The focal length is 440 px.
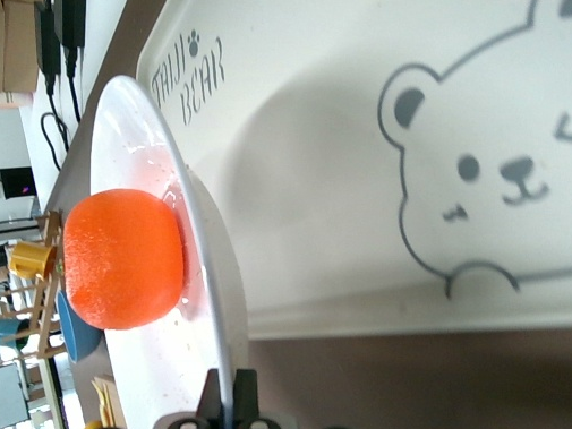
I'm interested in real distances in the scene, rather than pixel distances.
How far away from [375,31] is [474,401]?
0.557 ft

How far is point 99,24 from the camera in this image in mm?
538

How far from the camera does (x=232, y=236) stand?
33.2 cm

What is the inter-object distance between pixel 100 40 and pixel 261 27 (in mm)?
362

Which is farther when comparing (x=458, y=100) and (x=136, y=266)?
(x=136, y=266)

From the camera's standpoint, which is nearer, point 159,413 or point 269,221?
point 159,413

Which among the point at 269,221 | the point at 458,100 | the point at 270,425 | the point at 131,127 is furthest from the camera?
the point at 269,221

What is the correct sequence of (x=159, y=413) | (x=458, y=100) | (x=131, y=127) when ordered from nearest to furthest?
1. (x=458, y=100)
2. (x=131, y=127)
3. (x=159, y=413)

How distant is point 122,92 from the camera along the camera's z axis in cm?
20.3

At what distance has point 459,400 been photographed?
0.194 metres

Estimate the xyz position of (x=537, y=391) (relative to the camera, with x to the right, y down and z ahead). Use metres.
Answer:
(0.095, 0.067, 0.167)

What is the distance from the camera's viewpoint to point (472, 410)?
18.9 centimetres

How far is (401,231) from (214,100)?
18.6 cm

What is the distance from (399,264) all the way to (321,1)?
5.43 inches

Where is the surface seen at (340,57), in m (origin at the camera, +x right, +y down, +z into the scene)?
(0.027, -0.078, 0.224)

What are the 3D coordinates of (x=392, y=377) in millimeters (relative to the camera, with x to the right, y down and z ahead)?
(55, 84, 224)

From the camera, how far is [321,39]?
232 millimetres

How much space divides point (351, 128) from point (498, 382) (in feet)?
0.432

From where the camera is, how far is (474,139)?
174 mm

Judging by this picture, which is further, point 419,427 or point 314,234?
point 314,234

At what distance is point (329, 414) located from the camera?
269mm

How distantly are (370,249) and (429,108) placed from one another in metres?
0.074

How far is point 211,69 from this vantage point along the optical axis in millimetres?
324
